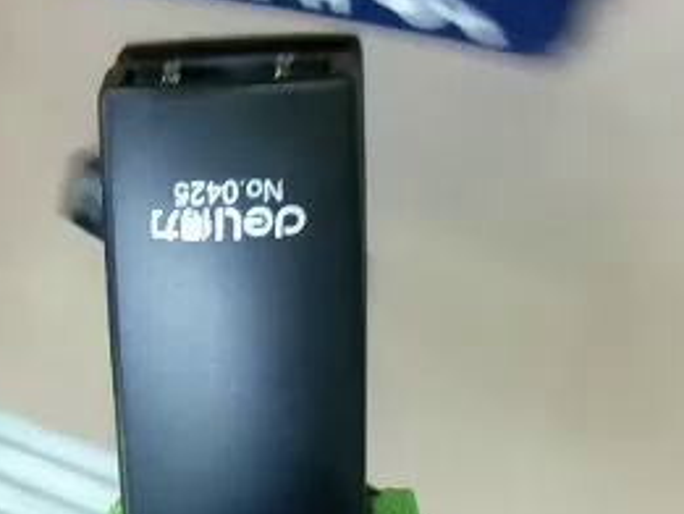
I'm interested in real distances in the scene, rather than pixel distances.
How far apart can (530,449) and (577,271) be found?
7.7 cm

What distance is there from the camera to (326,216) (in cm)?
9.8

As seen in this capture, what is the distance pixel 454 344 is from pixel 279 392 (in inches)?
11.37

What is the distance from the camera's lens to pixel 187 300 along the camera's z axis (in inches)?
3.83

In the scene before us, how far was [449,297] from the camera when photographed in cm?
37.8

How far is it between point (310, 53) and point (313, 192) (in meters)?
0.017

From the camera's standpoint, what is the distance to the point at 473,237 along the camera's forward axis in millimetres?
371

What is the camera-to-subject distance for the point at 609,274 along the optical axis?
0.359 meters

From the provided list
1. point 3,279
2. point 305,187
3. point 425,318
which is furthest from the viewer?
point 3,279

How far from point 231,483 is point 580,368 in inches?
11.47

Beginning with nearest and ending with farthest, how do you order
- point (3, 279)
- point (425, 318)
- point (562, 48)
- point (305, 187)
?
point (305, 187) < point (562, 48) < point (425, 318) < point (3, 279)

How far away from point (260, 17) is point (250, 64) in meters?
0.281

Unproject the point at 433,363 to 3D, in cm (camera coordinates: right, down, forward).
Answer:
(3.8, 4.3, 38.6)

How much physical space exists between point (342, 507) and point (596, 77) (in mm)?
277

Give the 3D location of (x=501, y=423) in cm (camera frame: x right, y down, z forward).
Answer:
(6.6, 6.7, 38.4)

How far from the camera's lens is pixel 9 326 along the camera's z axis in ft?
1.438

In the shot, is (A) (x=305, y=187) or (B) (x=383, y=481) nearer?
(A) (x=305, y=187)

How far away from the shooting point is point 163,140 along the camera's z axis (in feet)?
0.316

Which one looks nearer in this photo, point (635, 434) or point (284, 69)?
point (284, 69)

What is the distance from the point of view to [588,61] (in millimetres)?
344

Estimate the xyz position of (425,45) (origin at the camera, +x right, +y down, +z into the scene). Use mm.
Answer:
(33, -80, 359)

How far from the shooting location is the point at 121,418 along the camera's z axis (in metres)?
0.098

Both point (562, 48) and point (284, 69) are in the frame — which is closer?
point (284, 69)
